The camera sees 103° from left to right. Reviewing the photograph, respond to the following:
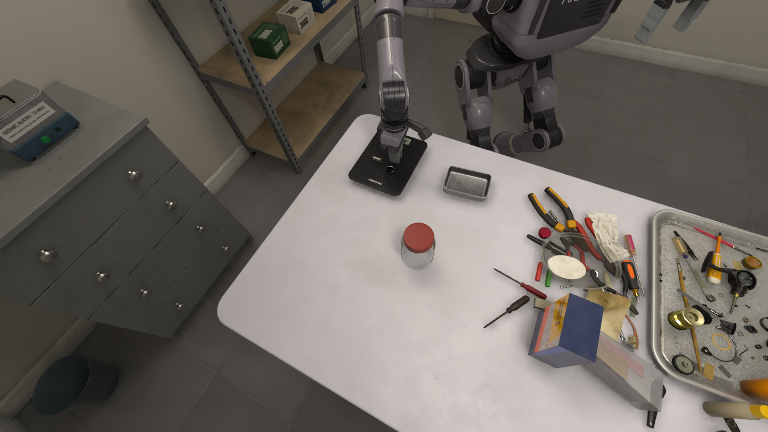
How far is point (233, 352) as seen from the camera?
138.3 centimetres

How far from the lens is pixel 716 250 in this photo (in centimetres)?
71.9

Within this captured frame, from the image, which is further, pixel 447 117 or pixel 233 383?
pixel 447 117

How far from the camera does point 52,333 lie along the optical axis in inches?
52.45

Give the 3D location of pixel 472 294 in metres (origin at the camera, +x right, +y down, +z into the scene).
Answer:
(0.207, 0.183, 0.716)

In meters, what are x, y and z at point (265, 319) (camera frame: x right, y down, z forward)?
(-0.276, 0.241, 0.715)

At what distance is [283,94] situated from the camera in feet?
6.77

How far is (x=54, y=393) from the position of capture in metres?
1.25

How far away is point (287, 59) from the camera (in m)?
1.46

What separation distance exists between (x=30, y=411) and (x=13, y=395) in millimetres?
103

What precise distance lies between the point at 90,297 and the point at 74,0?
987 mm

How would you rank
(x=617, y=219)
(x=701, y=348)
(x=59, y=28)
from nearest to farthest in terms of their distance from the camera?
(x=701, y=348), (x=617, y=219), (x=59, y=28)

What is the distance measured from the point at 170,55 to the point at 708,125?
2975mm

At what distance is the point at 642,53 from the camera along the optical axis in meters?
2.17

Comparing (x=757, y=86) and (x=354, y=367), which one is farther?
(x=757, y=86)

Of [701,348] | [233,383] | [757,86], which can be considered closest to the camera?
[701,348]

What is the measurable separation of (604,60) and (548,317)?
96.86 inches

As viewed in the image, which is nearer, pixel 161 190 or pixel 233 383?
pixel 161 190

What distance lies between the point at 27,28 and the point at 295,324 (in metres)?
1.25

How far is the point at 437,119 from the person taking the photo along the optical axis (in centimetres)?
203.6

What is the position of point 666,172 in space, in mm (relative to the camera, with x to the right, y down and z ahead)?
(1589, -245, 1724)

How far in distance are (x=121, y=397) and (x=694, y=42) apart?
3.76m

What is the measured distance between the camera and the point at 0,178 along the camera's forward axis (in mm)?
839
